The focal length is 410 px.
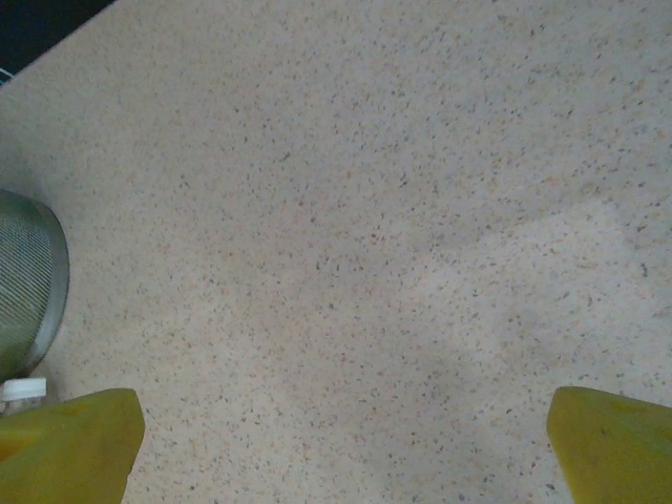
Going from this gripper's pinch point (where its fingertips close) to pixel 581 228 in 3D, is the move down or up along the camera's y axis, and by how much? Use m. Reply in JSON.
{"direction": "up", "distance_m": 0.051}

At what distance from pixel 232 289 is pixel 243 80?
188mm

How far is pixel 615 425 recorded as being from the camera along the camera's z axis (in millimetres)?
73

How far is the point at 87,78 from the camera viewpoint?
0.457 metres

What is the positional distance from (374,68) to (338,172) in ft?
0.283

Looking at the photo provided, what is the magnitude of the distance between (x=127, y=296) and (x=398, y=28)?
32.7 centimetres

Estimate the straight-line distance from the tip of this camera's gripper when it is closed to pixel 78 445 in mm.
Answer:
52

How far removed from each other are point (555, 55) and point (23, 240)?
463 mm

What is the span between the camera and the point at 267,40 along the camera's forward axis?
0.364 meters

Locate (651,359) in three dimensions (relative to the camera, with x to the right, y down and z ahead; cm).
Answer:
(17.0, 5.6, 22.0)

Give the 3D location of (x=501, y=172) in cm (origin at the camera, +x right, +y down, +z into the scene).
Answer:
(10.7, -5.4, 26.7)

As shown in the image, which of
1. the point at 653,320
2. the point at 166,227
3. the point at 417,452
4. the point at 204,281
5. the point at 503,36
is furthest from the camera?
the point at 166,227

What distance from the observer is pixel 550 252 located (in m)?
0.248

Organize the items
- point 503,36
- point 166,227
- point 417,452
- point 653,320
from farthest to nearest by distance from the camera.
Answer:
point 166,227 → point 503,36 → point 417,452 → point 653,320

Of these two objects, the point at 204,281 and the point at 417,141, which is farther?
the point at 204,281

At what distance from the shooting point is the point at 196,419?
32.5cm

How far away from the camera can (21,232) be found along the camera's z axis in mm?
379

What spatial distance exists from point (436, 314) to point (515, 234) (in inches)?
2.78

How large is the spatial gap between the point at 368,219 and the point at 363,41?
5.79 inches

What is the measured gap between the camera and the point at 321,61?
1.106 ft

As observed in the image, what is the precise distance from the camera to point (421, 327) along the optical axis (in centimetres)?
27.0

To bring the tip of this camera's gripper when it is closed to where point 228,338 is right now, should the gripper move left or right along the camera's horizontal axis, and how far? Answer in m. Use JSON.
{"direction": "left", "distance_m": 0.088}

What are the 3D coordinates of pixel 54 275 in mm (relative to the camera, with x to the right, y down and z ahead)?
(-275, 19, 394)

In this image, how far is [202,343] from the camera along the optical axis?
335 mm

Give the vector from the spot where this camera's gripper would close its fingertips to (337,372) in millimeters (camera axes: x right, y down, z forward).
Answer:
(-1, 46, 194)

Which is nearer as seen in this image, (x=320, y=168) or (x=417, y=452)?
(x=417, y=452)

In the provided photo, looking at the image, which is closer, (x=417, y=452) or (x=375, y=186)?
(x=417, y=452)
